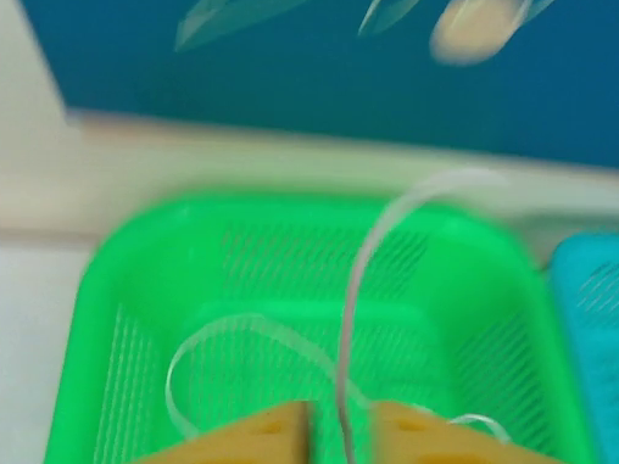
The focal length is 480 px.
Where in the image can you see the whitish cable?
(347, 319)

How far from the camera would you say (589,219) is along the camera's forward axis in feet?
1.122

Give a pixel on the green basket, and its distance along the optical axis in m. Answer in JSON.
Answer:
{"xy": [101, 319], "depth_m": 0.245}

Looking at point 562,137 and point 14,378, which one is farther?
point 14,378

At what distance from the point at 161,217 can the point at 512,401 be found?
0.232 metres

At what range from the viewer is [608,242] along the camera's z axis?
301 millimetres

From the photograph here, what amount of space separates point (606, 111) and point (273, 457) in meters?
0.262

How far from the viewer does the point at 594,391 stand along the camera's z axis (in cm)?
24.8

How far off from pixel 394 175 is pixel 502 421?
0.165 metres

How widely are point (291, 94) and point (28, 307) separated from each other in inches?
9.26

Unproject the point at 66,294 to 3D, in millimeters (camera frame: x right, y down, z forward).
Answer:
(-169, 43, 339)

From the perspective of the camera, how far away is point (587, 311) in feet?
1.151

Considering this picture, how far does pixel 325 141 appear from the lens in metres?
0.273

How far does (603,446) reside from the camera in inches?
9.13

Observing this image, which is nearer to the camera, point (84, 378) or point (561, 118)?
point (84, 378)

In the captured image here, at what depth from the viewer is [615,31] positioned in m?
0.206

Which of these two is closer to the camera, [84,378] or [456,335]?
[84,378]

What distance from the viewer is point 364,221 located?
0.293m

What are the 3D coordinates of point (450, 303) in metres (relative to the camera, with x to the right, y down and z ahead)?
(0.098, 0.050, 0.328)
